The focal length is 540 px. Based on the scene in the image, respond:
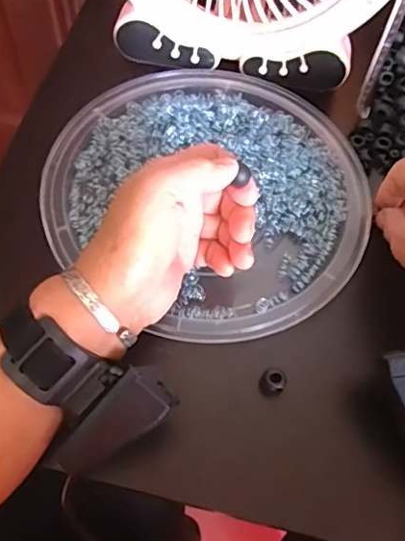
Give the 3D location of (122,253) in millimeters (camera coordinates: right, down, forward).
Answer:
(-42, -9, 280)

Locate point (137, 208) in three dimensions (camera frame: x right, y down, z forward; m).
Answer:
(-0.034, -0.032, 0.280)

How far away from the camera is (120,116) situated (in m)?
0.43

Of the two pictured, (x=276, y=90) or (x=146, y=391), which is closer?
(x=146, y=391)

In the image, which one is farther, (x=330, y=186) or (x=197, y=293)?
(x=330, y=186)

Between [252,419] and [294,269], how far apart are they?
0.352 feet

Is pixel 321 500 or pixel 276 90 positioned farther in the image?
pixel 276 90

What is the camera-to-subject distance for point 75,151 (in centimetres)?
41.2

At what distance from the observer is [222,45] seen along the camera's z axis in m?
0.46

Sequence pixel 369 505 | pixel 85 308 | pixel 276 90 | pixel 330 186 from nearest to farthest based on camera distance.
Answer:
pixel 85 308
pixel 369 505
pixel 330 186
pixel 276 90

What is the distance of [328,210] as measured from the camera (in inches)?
15.86

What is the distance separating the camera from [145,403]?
0.28 m

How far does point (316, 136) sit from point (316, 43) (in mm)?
76

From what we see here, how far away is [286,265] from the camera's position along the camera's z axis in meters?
0.38

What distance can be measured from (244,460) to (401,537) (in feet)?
0.32

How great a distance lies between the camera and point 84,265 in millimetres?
291

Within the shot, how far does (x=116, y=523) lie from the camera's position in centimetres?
47.8

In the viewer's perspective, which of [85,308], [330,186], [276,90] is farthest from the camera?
[276,90]

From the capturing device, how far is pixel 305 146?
423 millimetres

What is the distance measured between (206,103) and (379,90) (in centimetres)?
14.9

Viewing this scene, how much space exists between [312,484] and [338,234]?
0.568 feet

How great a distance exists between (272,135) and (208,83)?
76 mm

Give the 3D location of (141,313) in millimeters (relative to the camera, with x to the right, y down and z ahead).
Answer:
(-34, 24, 300)
